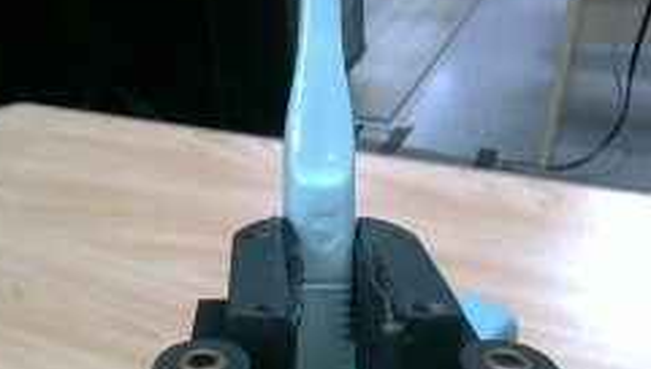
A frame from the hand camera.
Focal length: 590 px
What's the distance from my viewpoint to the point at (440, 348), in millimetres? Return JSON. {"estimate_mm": 74}
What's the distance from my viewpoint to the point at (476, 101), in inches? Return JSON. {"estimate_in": 72.4}
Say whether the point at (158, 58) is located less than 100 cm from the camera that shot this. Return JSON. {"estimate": false}
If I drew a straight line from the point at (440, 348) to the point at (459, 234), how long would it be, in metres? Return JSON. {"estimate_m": 0.258}
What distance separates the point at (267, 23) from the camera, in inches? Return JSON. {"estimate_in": 56.4}
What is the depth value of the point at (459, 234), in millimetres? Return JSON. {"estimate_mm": 325}
